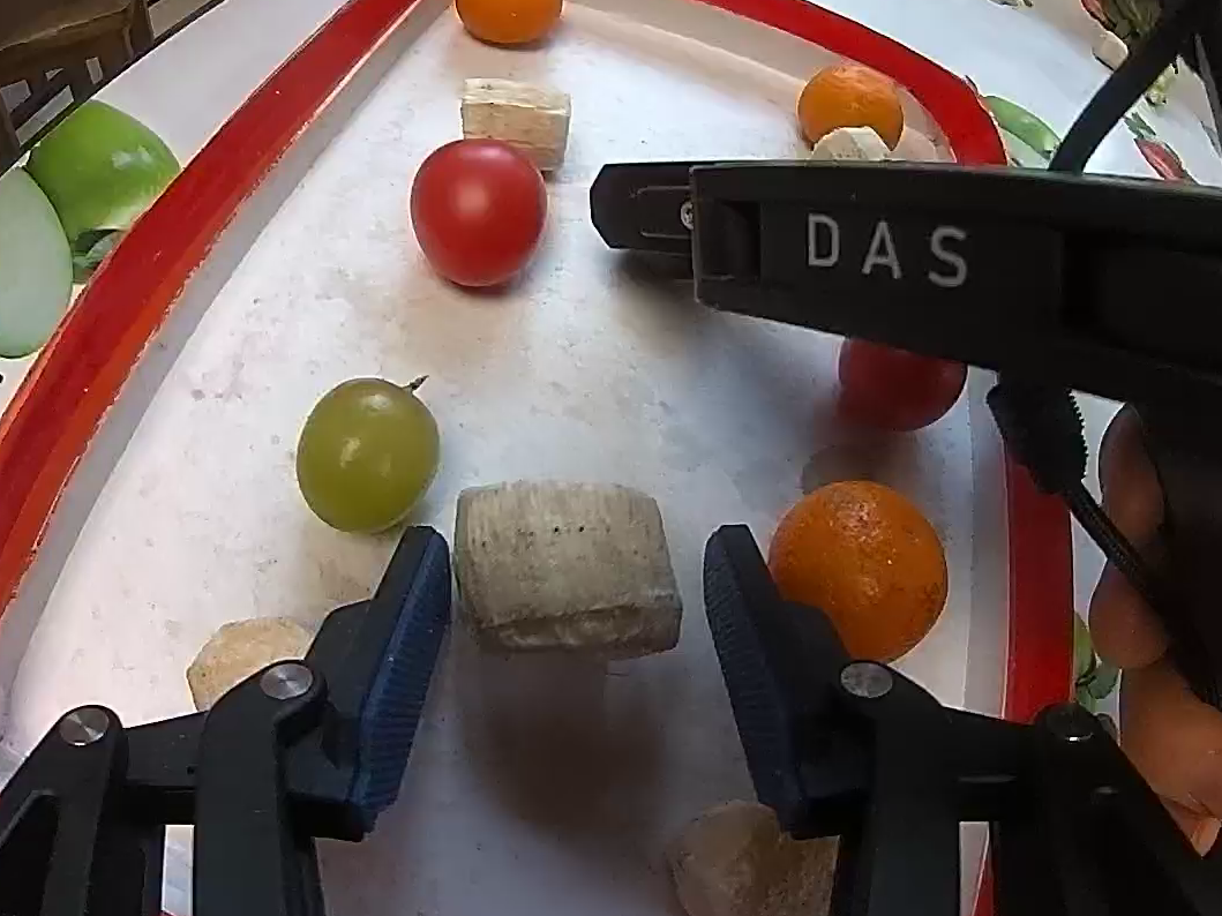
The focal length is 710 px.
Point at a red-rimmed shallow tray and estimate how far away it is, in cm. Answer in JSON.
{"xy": [145, 434], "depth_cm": 13.0}
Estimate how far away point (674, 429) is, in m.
0.154
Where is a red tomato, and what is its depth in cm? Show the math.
Position in the image: (479, 195)
Edge pixels: (478, 140), (478, 286)
Size in pixels = 286 - 140 = 146 px
True size: about 3.3 cm
Depth = focal length * true size / size in pixels = 710 * 3.3 / 146 = 16.0 cm
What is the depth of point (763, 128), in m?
0.220
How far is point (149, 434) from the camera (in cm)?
13.0
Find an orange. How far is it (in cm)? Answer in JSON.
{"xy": [856, 554], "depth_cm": 11.3}
